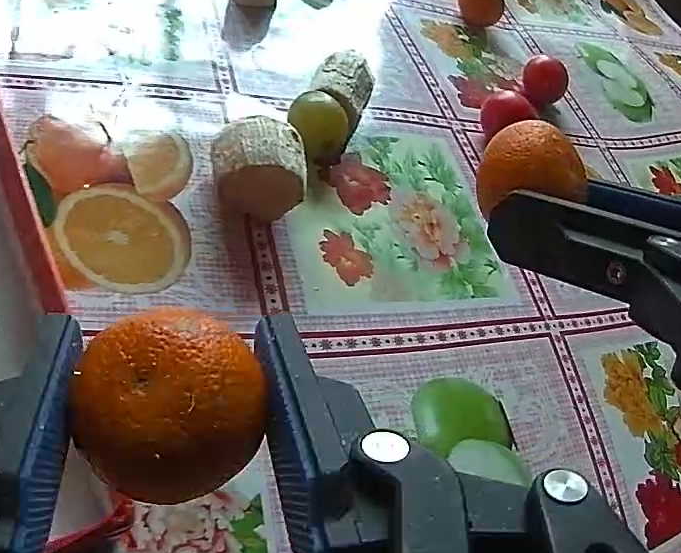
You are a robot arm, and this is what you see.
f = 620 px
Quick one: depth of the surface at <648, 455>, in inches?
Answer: 9.5
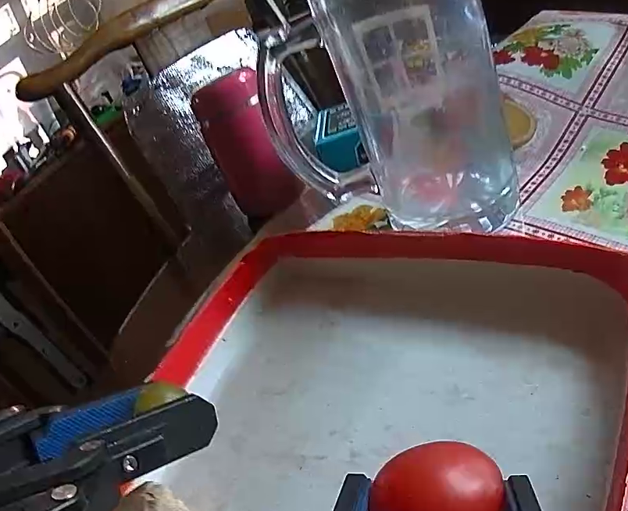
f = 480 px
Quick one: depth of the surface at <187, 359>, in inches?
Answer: 9.5
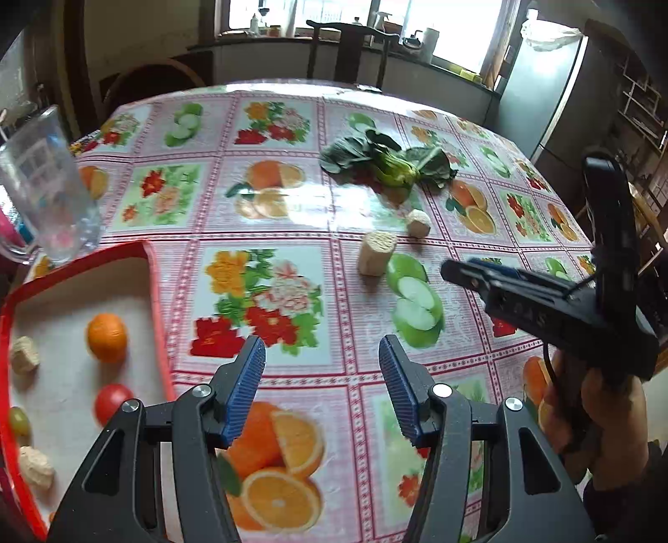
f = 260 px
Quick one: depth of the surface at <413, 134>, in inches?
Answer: 13.4
